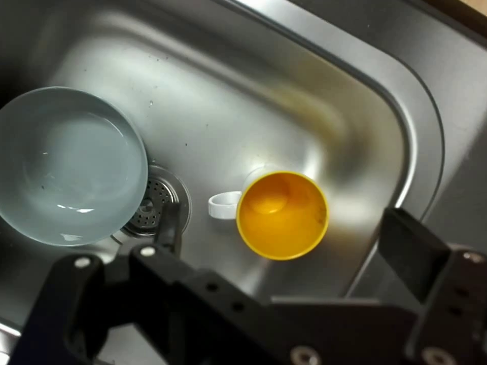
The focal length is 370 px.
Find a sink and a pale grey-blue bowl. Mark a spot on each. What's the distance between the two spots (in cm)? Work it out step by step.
Sink: at (190, 116), depth ≈ 46.4 cm
Pale grey-blue bowl: at (64, 167), depth ≈ 47.0 cm
Gap in the image plane ≈ 17.2 cm
Depth gap = 47.0 - 46.4 = 0.6 cm
Total distance = √(gap in the image plane² + depth gap²) = √(17.2² + 0.6²) = 17.2 cm
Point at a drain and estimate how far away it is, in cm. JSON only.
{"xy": [150, 205], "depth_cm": 48.8}
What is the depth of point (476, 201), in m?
0.377
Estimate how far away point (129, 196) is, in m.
0.463
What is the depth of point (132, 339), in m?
0.513
